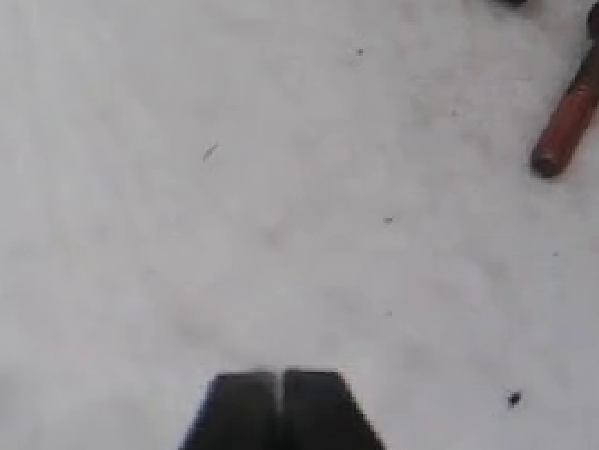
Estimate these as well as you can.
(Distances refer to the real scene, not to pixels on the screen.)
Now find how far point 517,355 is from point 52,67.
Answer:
12.8 centimetres
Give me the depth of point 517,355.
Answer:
25.8 centimetres
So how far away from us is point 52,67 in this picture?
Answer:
25.8 centimetres
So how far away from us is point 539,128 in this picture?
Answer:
30.6 centimetres
